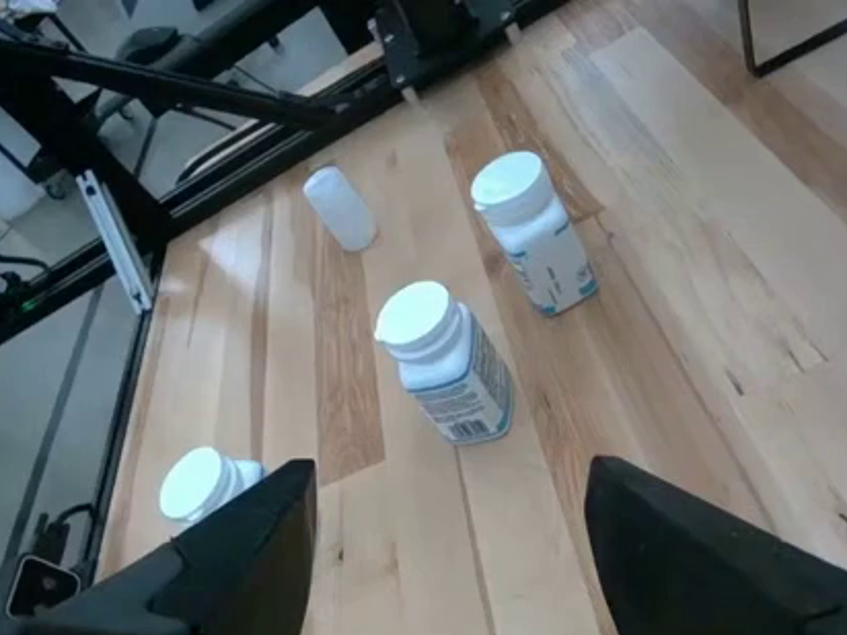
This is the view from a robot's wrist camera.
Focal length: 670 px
Input: From the camera's view, does putting your hand on the right side of the chunky white bottle @ (x=455, y=377) and pushing move the chunky white bottle @ (x=455, y=377) toward the small white-capped bottle @ (x=208, y=479)?
Output: yes
Input: Told to pick the object farther left in the photo, which should the robot choose: the small white-capped bottle @ (x=208, y=479) or the chunky white bottle @ (x=455, y=377)?
Output: the small white-capped bottle
